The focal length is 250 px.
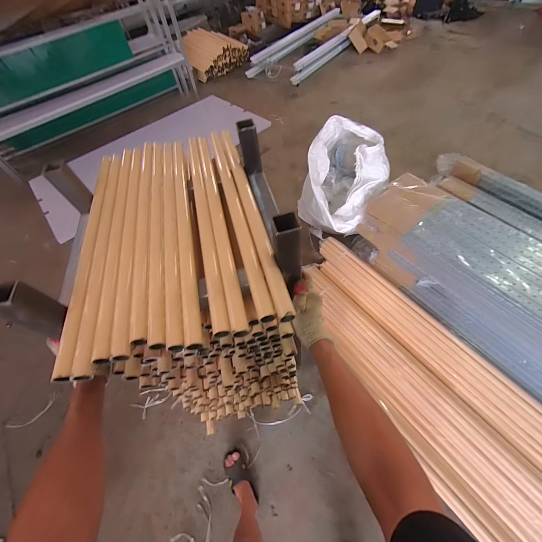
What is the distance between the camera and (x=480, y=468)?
41.97 inches

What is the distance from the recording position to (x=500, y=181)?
1680 mm

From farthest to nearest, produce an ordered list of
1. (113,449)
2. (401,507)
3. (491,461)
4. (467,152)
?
(467,152)
(113,449)
(491,461)
(401,507)

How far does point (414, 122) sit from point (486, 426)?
229.2 cm

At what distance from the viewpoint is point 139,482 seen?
113.6cm

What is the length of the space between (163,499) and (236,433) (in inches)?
15.46

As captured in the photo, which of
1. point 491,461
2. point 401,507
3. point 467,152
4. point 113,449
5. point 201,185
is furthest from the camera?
point 467,152

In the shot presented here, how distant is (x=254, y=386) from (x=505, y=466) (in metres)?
1.120

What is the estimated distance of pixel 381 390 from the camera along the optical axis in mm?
1296

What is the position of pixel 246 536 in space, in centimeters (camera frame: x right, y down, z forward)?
(-8.7, 93.5, 89.0)

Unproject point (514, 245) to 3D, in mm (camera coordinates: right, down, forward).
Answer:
(1017, -105, 1056)

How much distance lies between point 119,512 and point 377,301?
156.1cm

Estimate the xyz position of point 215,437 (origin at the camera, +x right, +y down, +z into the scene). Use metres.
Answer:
(-0.270, 0.813, 1.231)

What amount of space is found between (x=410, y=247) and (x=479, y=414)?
81.1 cm

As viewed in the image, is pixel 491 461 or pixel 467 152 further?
pixel 467 152

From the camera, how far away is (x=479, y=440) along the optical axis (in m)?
1.100

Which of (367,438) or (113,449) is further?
(113,449)

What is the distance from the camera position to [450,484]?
1.080 m

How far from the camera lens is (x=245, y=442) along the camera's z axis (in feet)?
3.989

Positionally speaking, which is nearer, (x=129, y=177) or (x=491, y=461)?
(x=129, y=177)

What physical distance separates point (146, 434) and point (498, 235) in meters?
1.856

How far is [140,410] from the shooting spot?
4.245 feet

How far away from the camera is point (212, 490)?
1116 mm
